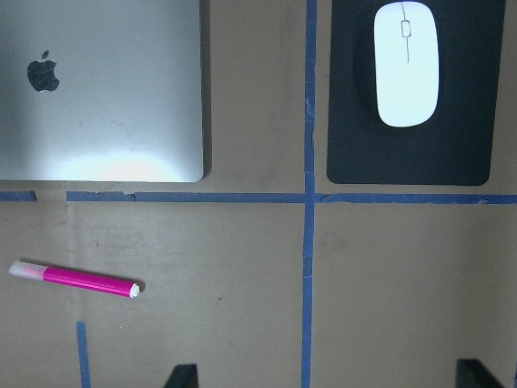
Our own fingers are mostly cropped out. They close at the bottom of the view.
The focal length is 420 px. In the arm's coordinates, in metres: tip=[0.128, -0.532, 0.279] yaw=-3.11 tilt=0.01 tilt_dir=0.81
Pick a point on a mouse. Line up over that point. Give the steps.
Mouse: pixel (405, 29)
Going straight down, the gripper lands at: (307, 241)
Gap right in the picture ≈ 0.091 m
Gap up in the picture ≈ 0.199 m
Picture right, in the arm's axes = (cos(yaw), sin(yaw)) = (cos(-3.11), sin(-3.11)) = (-1.000, -0.032)
Picture up, in the arm's axes = (-sin(yaw), cos(yaw)) = (0.032, -1.000)
Move = gap right × picture right + gap up × picture up = 0.091 × (-1.000, -0.032) + 0.199 × (0.032, -1.000) = (-0.085, -0.202) m
New position = tip + move = (0.128, -0.532) + (-0.085, -0.202) = (0.043, -0.734) m
Length of the move = √((-0.085)² + (-0.202)²) = 0.219 m
Lined up before moving (within 0.02 m)? 0.219 ≥ 0.02, so no
